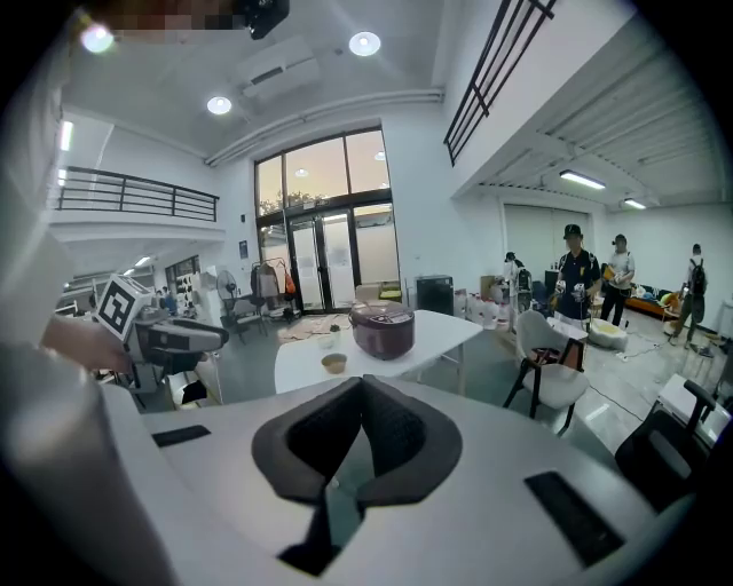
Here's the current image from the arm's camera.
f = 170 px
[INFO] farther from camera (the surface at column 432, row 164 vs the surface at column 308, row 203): surface at column 308, row 203
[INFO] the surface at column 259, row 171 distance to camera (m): 3.82
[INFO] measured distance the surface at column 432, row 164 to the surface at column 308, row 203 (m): 2.92
